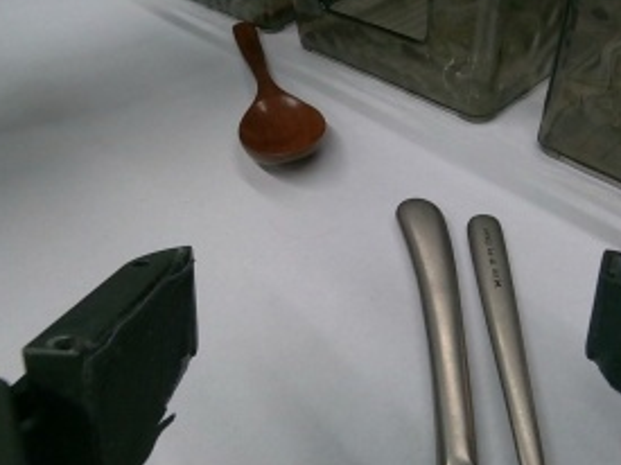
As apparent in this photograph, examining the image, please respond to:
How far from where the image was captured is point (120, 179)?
0.829ft

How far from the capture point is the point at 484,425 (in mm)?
137

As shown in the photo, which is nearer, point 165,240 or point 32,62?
point 165,240

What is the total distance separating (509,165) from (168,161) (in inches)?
6.55

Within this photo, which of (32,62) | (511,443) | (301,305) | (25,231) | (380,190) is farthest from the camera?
(32,62)

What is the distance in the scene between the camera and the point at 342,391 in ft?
0.500

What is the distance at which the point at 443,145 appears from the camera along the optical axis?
0.228 meters

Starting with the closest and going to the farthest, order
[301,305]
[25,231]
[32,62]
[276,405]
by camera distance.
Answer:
[276,405], [301,305], [25,231], [32,62]

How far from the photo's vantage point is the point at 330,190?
0.219 m

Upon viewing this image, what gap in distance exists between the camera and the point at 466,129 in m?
0.235

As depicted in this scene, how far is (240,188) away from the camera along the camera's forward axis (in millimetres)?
231

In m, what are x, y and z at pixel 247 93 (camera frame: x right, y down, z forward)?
(-0.037, -0.082, 0.293)

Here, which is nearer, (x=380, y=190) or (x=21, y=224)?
(x=380, y=190)

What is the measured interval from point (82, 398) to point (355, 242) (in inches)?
5.65

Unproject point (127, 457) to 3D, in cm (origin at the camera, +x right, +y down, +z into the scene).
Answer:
(-2.5, 3.1, 6.8)

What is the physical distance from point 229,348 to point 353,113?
5.70 inches

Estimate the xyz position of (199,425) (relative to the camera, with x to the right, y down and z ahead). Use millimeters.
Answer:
(-34, 60, 153)

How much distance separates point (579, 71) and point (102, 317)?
18.7 centimetres

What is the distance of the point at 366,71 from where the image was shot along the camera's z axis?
0.281 meters

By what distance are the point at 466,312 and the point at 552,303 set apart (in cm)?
2.9

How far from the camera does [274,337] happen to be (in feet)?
0.561

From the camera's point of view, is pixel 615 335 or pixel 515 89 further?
pixel 515 89

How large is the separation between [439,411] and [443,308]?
1.42 inches
